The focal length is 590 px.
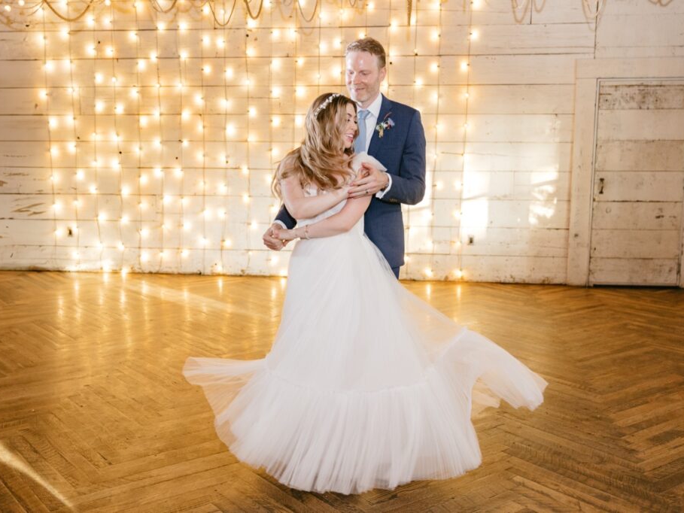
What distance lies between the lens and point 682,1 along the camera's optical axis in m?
5.22

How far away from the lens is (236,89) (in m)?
5.73

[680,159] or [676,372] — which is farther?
[680,159]

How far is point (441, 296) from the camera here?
5033 millimetres

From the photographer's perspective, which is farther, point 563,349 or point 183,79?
point 183,79

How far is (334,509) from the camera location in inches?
73.4

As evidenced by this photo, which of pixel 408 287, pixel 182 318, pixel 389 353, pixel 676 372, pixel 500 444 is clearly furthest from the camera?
pixel 408 287

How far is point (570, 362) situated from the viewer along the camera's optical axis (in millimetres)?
3321

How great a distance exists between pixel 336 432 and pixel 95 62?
529 centimetres

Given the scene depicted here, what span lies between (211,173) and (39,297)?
195 cm

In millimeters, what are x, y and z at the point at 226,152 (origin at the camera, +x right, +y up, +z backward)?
(-1140, 1026, -5814)

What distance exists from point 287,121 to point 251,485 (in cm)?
425

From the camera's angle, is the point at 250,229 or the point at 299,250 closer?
the point at 299,250

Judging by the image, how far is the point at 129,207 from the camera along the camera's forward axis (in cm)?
596

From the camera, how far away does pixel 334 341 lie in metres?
1.92

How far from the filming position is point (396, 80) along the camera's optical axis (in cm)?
556

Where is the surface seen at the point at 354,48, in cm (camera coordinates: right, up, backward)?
(4, 76, -216)

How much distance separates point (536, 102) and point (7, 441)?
4891 mm

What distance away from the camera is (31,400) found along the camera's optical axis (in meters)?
2.73

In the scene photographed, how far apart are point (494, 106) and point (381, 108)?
357cm

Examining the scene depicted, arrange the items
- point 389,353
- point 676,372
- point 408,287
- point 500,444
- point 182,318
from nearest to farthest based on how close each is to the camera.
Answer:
1. point 389,353
2. point 500,444
3. point 676,372
4. point 182,318
5. point 408,287

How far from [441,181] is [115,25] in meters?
3.52

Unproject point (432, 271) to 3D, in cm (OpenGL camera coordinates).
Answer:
(87, -14, -573)
